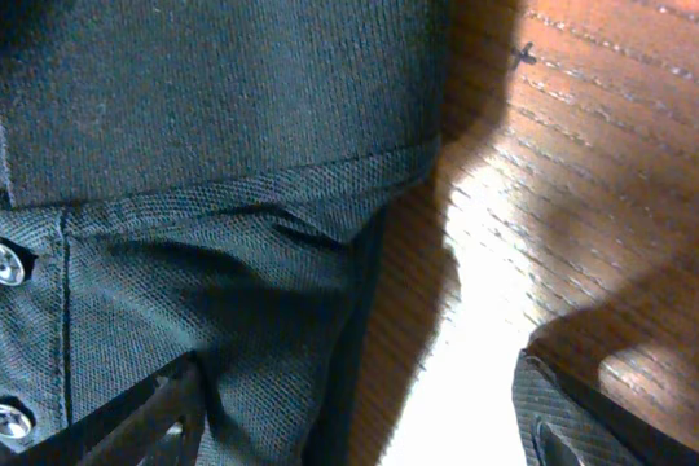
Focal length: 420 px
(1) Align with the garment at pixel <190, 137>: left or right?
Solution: left
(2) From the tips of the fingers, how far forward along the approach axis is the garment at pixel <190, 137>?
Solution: 8 millimeters
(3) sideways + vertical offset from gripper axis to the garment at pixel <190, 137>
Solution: 32 millimeters to the left, 54 millimeters up
